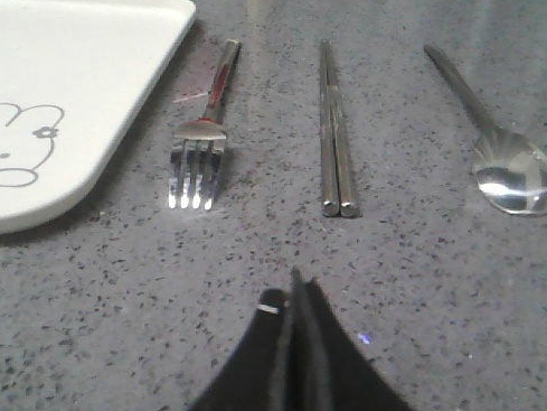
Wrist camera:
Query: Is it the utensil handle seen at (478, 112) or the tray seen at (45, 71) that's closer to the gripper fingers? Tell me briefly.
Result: The answer is the utensil handle.
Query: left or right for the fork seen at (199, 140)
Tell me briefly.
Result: Confirmed: left.
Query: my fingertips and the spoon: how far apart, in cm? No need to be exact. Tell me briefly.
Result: 17 centimetres from the fingertips.
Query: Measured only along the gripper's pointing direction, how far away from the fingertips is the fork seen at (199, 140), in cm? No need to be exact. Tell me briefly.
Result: Still 13 centimetres.
